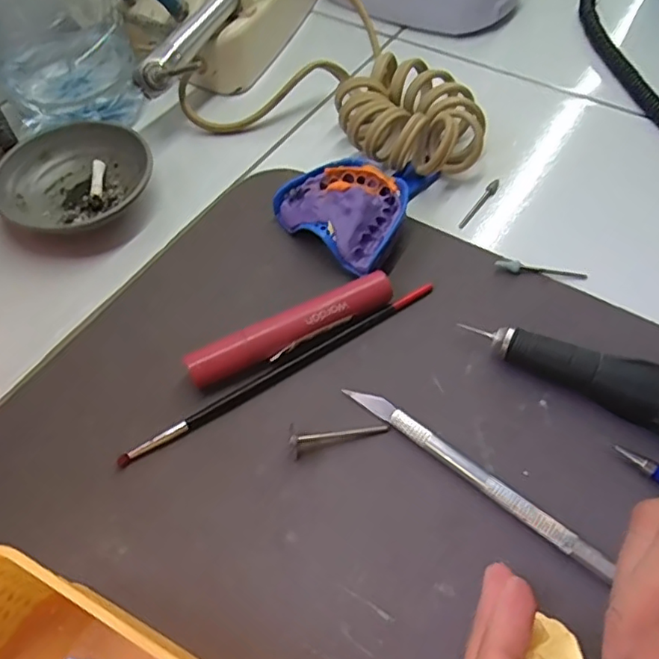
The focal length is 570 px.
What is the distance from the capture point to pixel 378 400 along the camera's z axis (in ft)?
0.858

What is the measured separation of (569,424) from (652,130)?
0.236 meters

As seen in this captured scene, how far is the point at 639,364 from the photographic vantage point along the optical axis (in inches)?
9.66

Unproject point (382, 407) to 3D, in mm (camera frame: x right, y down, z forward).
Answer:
(24, 36, 260)

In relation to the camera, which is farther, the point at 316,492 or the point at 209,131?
the point at 209,131

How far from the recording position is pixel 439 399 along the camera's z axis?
0.871 ft

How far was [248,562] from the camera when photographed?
228 mm

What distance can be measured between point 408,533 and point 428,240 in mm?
166

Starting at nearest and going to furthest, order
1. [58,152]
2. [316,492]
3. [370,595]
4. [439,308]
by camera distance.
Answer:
[370,595] → [316,492] → [439,308] → [58,152]

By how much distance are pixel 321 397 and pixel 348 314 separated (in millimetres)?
44

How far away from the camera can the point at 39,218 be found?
32.3 cm

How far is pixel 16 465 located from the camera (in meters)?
0.259

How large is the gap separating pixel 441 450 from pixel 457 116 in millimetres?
199

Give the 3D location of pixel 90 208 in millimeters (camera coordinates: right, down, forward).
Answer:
(-139, -70, 333)

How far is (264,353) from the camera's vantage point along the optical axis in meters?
0.270

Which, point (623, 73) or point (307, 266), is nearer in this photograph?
point (307, 266)

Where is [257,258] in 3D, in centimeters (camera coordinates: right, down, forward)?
(-4.0, -4.0, 31.9)

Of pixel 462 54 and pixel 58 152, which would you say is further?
pixel 462 54

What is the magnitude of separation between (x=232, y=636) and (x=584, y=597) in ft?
0.433

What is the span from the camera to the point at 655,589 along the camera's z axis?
0.145 metres

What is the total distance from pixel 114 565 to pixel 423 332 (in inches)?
6.82

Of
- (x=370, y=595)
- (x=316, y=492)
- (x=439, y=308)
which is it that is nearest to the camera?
(x=370, y=595)

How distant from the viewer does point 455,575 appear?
0.222 meters
